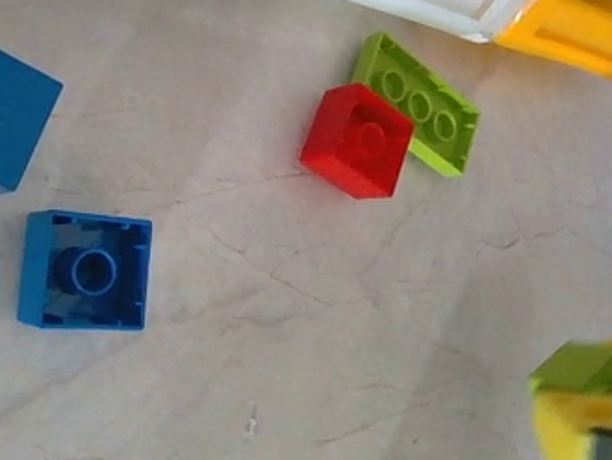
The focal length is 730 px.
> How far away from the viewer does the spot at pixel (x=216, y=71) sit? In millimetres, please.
Roughly 251 millimetres.
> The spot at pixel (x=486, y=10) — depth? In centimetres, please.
It's about 28.4 centimetres away.
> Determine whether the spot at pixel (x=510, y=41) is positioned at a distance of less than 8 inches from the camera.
no
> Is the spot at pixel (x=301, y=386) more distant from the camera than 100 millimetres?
yes
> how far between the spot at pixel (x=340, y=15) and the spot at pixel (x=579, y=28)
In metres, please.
roughly 0.110 metres
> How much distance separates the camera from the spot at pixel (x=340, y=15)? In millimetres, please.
The spot at pixel (x=340, y=15) sits about 288 millimetres away.
